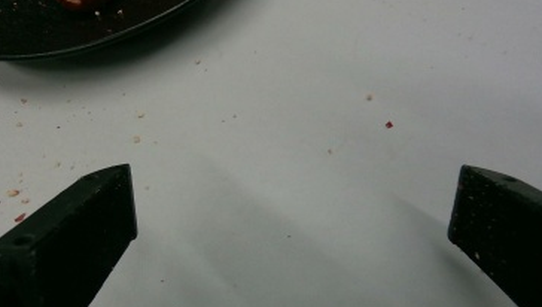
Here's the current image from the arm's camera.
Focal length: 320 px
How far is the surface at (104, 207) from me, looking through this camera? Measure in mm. The depth is 73 mm.
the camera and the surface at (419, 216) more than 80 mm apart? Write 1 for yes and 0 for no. 1
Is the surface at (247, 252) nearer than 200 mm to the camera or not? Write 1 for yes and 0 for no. 1
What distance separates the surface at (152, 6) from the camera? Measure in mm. About 165 mm from the camera.
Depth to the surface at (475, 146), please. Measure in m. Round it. I'd estimate 0.12 m.
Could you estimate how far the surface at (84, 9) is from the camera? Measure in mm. Estimated at 174 mm.
